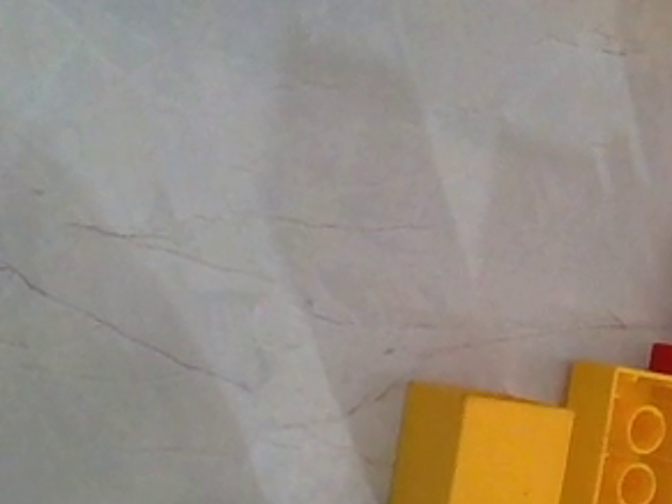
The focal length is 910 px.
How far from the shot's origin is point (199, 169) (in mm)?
218

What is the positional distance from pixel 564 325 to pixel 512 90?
0.07 metres

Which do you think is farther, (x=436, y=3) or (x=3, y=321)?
(x=436, y=3)

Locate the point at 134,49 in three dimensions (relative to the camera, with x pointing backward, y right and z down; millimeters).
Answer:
(-213, -44, -45)

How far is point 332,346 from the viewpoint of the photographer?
8.99 inches

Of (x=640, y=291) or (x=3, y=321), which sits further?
(x=640, y=291)

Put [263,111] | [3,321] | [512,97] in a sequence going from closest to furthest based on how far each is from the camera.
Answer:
[3,321]
[263,111]
[512,97]

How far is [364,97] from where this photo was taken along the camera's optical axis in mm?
233

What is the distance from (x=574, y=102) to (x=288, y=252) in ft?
0.31

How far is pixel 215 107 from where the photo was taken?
0.720 ft

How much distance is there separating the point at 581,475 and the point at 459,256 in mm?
68

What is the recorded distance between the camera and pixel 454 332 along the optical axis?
9.48 inches

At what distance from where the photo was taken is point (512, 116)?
0.815ft

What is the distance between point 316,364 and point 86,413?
55 millimetres

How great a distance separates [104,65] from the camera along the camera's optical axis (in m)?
0.21

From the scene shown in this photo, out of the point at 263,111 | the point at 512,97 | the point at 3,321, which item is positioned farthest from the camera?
the point at 512,97

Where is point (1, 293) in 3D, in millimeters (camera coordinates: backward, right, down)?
(-202, -71, 9)

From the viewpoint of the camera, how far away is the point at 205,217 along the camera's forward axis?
0.22 m

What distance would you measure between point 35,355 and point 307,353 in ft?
0.20

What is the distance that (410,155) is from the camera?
9.34 inches

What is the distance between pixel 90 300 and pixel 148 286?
1.3 cm

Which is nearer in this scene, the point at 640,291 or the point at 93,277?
the point at 93,277

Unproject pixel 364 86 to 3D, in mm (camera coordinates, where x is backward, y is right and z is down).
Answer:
(-233, 8, -41)
